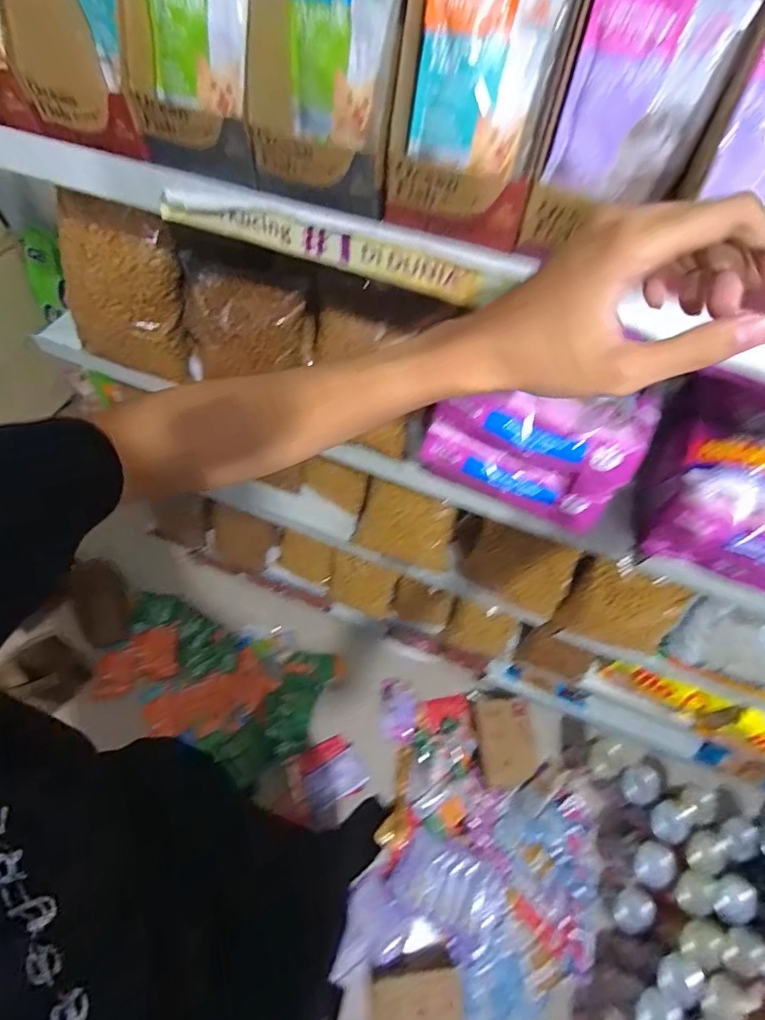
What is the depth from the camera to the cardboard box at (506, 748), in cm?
119.4
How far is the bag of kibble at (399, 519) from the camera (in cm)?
81.5
